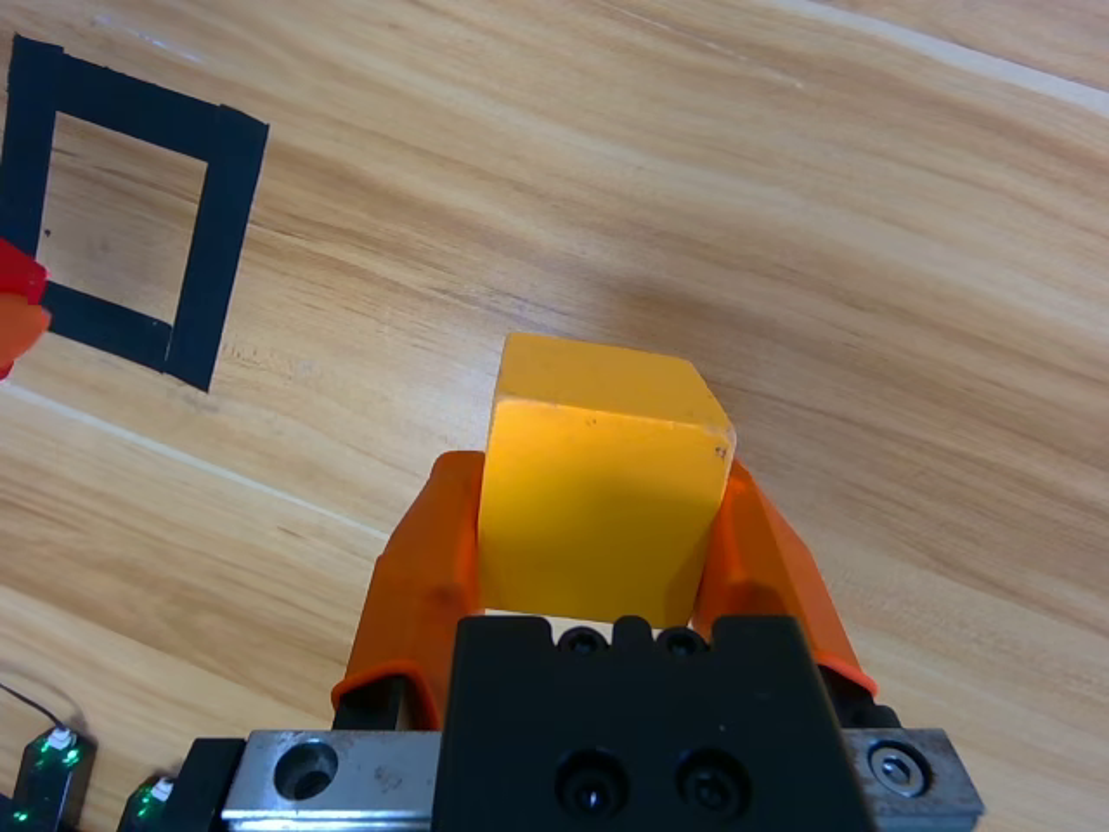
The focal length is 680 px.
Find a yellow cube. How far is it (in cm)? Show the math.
Location: (610, 437)
Endpoints: (486, 467), (720, 500)
Span in pixels = sqrt((720 - 486)**2 + (500 - 467)**2) = 236 px
True span ~ 4.2 cm
Depth = focal length * true span / span in pixels = 680 * 4.2 / 236 = 12.1 cm
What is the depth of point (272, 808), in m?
0.073
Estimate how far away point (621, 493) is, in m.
0.120
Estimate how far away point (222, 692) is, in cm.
29.1
